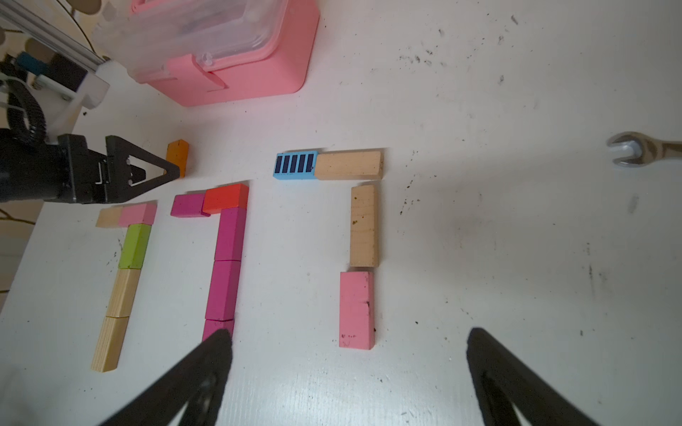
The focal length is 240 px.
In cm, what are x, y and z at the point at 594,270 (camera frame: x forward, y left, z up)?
(17.9, -18.8, -4.3)

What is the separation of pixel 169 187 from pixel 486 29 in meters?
0.468

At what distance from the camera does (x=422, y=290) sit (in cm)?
21.4

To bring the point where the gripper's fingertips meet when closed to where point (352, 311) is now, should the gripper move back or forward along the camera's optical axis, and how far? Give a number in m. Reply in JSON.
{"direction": "forward", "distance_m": 0.121}

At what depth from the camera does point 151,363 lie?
294 millimetres

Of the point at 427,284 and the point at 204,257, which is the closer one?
the point at 427,284

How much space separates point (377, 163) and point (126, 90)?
1.952 ft

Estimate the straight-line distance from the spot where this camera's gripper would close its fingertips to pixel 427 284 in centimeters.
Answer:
14.1

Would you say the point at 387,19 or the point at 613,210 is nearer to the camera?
the point at 613,210

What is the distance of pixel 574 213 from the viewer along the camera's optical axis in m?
0.192

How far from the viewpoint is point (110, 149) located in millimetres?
279

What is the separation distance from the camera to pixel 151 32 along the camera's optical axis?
0.266m

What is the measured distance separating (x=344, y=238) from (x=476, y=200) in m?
0.130

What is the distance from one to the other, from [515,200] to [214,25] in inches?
13.83

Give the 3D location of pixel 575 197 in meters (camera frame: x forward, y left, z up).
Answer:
(0.195, -0.189, 0.009)

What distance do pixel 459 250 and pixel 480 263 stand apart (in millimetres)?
18

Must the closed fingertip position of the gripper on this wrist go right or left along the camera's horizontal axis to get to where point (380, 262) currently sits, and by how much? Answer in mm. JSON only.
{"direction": "right", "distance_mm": 35}

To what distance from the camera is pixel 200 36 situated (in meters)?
0.256

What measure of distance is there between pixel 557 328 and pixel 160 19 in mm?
473

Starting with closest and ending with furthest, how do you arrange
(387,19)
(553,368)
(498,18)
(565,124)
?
(553,368)
(565,124)
(498,18)
(387,19)

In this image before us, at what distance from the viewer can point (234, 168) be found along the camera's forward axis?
0.336 metres

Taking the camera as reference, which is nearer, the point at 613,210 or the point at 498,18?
the point at 613,210

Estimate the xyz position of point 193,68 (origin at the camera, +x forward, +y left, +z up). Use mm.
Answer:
(281, 179, 155)

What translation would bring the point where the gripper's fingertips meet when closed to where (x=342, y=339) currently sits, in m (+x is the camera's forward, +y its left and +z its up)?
(0.118, 0.002, -0.058)

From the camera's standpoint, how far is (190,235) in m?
0.329

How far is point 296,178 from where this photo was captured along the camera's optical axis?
0.288 m

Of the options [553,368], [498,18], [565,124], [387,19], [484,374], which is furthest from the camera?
[387,19]
